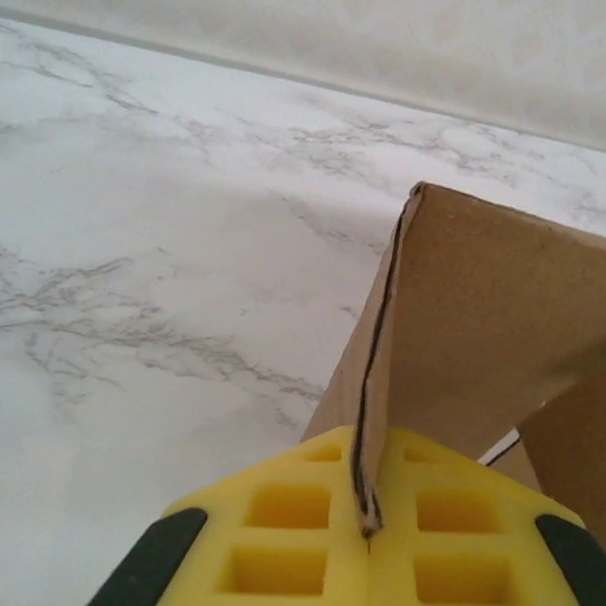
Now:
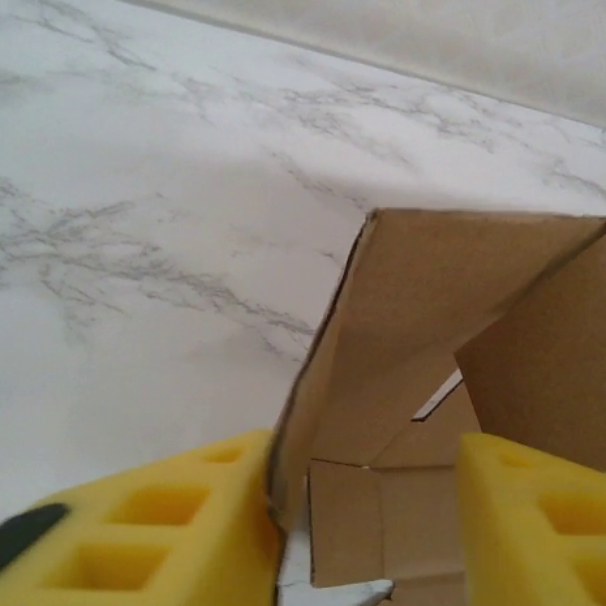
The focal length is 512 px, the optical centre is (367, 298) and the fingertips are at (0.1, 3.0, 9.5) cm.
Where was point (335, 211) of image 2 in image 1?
[352, 260]
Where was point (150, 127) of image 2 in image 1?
[151, 174]
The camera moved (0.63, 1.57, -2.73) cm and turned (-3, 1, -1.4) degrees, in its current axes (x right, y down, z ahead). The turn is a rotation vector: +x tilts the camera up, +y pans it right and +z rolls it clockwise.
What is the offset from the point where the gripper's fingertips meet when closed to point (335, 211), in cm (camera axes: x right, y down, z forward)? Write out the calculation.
Match in image 1: (352, 260)
Lens distortion: small
Corrected for the turn = (352, 260) rotated by (3, -1, 1.4) degrees = (344, 232)
Parallax in y = 232 - 211 = 21 px
Pixels from centre = 232 - 298 = -66 px
Depth = (focal length * move down - pixels from centre * move ahead) / parallax = (512 * 1.57 - (-66) * (-2.73)) / 21 = (803.84 - 180.18) / 21 = 623.66 / 21 = 29.7 cm
Right of the camera = (x - centre x) * depth / focal length = (335 - 367) * 29.7 / 512 = -1.9 cm
Down from the camera = (y - centre y) * depth / focal length = (211 - 298) * 29.7 / 512 = -5.0 cm
From the fingertips = (right, down, depth) - fingertips = (-1.9, -5.0, 29.7) - (0.1, 3.0, 9.5) = (-2.0, -8.0, 20.2) cm
If I closed now, would that point be between the fingertips? no
